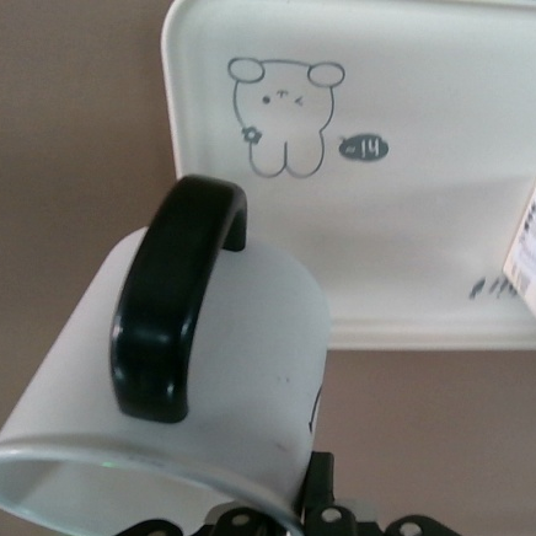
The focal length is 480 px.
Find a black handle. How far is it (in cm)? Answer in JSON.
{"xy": [201, 218], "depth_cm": 11.3}
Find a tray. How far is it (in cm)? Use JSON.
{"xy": [387, 132], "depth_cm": 26.3}
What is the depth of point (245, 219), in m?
0.144
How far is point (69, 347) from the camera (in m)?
0.126
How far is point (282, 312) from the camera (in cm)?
15.0
